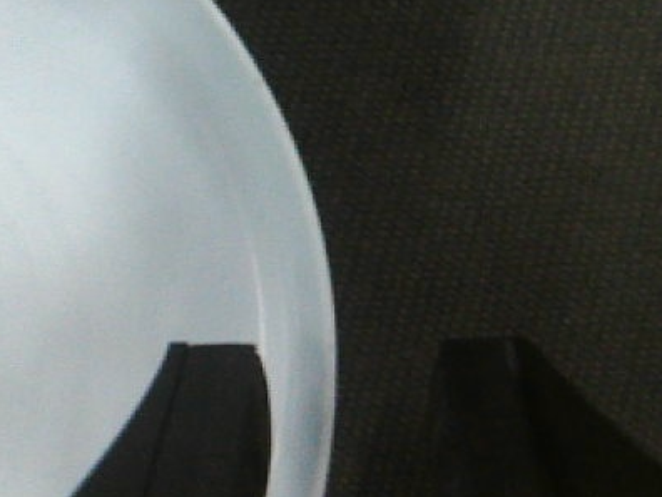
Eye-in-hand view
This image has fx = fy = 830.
Query: Using depth, how far is point (x=216, y=469) from the plate seen at (x=12, y=215)? Tell me briefly.
Result: ~8.2 centimeters
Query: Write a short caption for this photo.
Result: White round dish on dark woven surface
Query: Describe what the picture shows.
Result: A close, slightly blurry view shows part of a smooth white round object, which looks like a plate, on a dark woven surface, with two black gripper fingers at the bottom.
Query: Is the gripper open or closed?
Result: Open
Query: Straight-line distance, point (x=84, y=338) to point (x=639, y=179)? Tell me briefly.
Result: I'd say 10.7 centimeters.
Query: Say how much deeper point (x=495, y=340) sits than point (x=216, y=469). Tell me briefly.
Result: About 2.2 centimeters further away.
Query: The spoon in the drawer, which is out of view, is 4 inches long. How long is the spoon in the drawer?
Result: The spoon in the drawer is 4 inches long.
